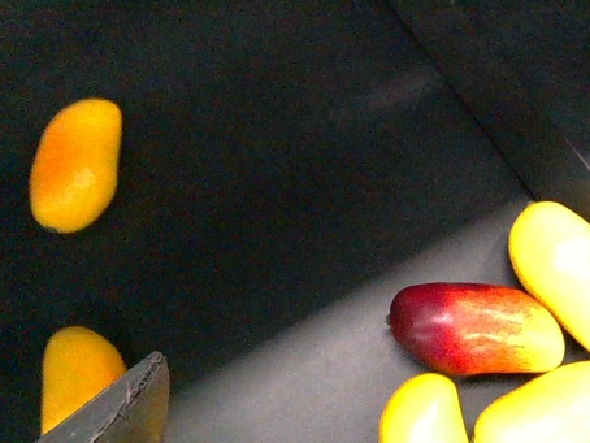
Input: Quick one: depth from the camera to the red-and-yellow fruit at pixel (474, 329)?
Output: 31.2 cm
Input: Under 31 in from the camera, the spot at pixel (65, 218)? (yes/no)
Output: yes
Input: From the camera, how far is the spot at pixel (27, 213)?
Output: 48.2 cm
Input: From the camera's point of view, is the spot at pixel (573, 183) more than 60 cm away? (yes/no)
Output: no
